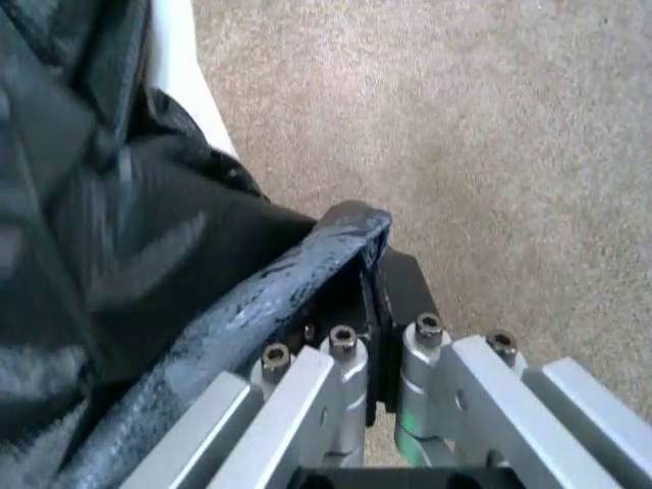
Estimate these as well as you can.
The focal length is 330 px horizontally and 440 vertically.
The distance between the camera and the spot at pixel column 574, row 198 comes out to 32.4 cm.
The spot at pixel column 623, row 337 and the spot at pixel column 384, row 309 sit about 31.0 cm from each other.
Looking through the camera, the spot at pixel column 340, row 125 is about 38.8 cm away.
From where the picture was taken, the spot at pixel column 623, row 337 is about 28.4 cm away.
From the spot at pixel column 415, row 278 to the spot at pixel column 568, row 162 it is 32.2 cm.
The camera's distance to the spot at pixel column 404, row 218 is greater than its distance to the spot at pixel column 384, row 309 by 24.5 cm.
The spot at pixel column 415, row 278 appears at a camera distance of 11.1 cm.
